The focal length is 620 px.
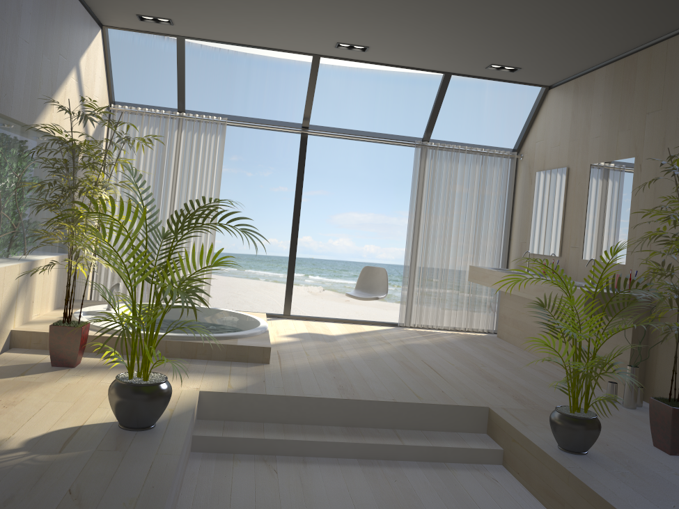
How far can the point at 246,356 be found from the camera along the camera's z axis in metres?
4.60

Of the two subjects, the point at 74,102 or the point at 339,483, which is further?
the point at 74,102

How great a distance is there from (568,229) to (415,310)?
6.24 feet

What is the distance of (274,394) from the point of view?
385 centimetres

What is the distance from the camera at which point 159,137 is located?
640cm

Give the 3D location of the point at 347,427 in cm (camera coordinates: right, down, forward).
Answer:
(5, 107, 389)

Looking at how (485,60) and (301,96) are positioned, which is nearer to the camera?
(485,60)

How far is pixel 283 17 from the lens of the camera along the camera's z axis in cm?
503

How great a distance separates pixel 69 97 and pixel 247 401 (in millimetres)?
3026

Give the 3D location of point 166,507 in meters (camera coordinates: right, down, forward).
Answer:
(-0.64, 0.94, 2.37)

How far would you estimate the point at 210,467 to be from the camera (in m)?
3.33

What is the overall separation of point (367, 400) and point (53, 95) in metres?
3.27

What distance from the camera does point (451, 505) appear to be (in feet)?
10.3

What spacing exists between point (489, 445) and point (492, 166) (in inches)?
153

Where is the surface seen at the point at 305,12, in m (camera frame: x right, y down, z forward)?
(-0.27, -1.95, 4.84)

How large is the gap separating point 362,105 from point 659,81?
504 inches

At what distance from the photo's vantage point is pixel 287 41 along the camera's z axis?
570 cm

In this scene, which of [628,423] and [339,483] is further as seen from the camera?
[628,423]

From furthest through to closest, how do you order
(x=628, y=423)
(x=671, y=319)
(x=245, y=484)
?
(x=671, y=319) > (x=628, y=423) > (x=245, y=484)

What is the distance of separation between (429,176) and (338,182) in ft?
34.0

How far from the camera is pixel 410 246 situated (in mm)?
6845

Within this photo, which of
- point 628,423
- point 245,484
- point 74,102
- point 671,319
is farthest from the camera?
point 74,102

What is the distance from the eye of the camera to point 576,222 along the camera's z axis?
18.7 feet
